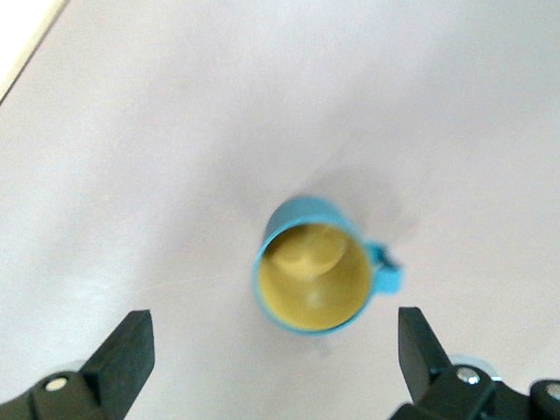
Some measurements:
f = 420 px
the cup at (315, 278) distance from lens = 356 mm
